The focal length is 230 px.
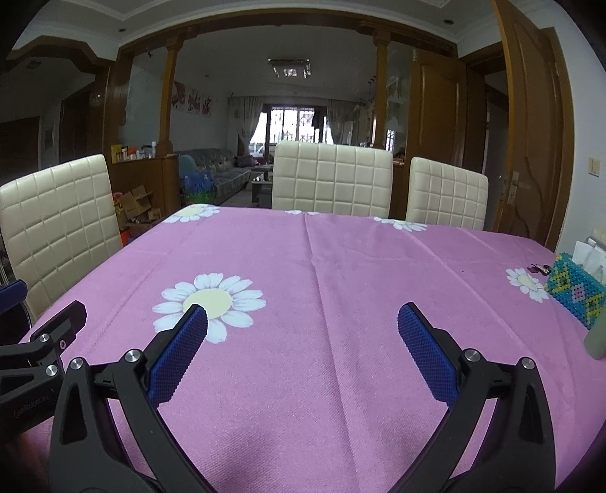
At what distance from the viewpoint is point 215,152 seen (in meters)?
4.406

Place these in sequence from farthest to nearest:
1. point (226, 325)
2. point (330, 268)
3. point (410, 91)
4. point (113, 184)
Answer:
point (113, 184), point (410, 91), point (330, 268), point (226, 325)

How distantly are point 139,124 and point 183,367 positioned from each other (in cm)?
313.8

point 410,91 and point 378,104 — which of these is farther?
point 378,104

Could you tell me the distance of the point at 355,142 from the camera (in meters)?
4.706

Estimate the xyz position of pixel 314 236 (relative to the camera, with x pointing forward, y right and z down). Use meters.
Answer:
(0.480, 0.024, -0.015)

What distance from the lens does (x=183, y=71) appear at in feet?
9.092

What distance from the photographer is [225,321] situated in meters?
0.238

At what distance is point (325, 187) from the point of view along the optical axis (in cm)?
74.1

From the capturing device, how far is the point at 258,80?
3.879 metres

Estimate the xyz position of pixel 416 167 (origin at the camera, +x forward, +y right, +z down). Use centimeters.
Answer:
(71.5, 39.5, -26.5)

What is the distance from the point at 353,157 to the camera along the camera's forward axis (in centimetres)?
71.7

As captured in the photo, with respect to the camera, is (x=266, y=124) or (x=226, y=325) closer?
(x=226, y=325)

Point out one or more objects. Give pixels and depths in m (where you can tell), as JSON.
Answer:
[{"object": "beaded tissue box", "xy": [575, 291]}, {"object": "tiny dark scrap", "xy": [539, 267]}, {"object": "table", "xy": [340, 398], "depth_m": 0.160}]

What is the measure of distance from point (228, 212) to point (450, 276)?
1.763 feet

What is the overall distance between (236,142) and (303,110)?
1.742m

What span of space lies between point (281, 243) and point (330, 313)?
0.670 ft

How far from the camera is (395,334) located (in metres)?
0.231
